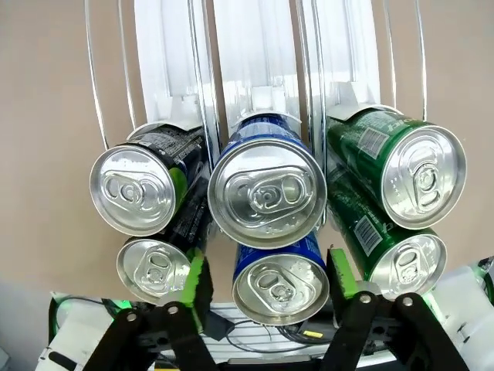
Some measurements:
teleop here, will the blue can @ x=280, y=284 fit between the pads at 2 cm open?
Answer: nope
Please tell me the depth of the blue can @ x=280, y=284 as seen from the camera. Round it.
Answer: 14 cm
